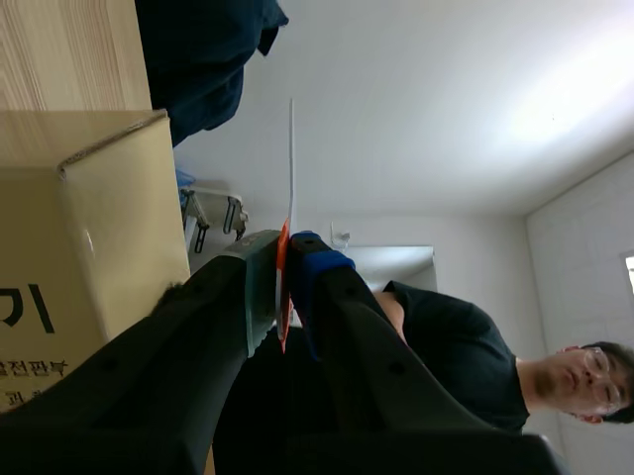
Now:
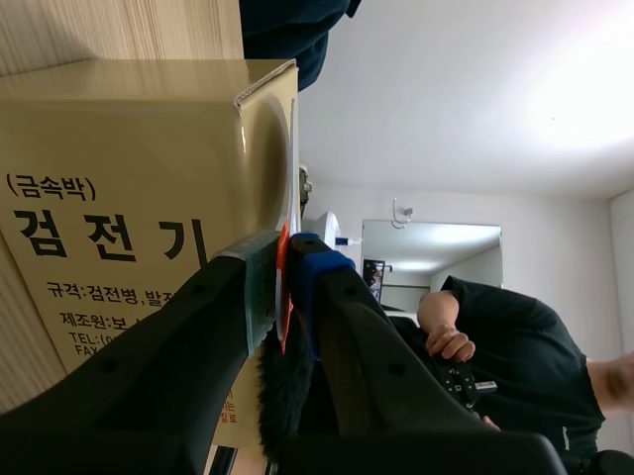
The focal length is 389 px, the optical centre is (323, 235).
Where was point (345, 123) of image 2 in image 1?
[276, 152]
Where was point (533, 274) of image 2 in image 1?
[465, 289]
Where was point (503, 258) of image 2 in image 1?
[437, 277]
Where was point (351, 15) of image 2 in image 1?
[265, 52]
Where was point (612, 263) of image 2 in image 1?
[532, 274]
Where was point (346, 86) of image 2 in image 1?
[274, 117]
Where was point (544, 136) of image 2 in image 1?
[462, 160]
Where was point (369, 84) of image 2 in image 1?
[296, 115]
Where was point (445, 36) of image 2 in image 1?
[364, 70]
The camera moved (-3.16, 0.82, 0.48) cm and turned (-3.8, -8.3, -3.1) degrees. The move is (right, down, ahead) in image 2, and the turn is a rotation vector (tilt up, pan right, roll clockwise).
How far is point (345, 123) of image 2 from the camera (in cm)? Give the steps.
Same point in image 1: (276, 152)
Lens distortion: small
Without the rotation = (276, 152) rotated by (3.8, 8.3, 3.1) degrees = (338, 124)
Parallax in x = 338 - 345 = -7 px, too small to triangulate
Estimated depth: about 174.5 cm
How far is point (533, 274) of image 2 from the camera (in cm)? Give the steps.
Same point in image 1: (465, 289)
Lens distortion: small
Without the rotation = (465, 289) rotated by (3.8, 8.3, 3.1) degrees = (529, 275)
Parallax in x = 529 - 533 = -4 px, too small to triangulate
Estimated depth: about 230.3 cm
